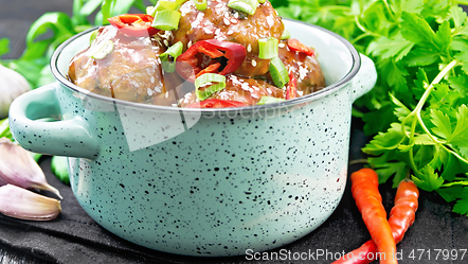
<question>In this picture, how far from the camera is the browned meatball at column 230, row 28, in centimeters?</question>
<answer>32.8 centimeters</answer>
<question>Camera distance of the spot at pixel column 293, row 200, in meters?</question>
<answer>0.321 meters</answer>
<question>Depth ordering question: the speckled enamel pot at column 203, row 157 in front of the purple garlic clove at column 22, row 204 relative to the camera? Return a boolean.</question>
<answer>True</answer>
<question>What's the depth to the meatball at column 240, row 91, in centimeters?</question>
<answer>32.1 centimeters</answer>
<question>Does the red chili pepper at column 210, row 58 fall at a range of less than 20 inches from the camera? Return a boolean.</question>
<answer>True</answer>
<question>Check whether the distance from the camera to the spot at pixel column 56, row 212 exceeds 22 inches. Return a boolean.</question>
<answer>False</answer>
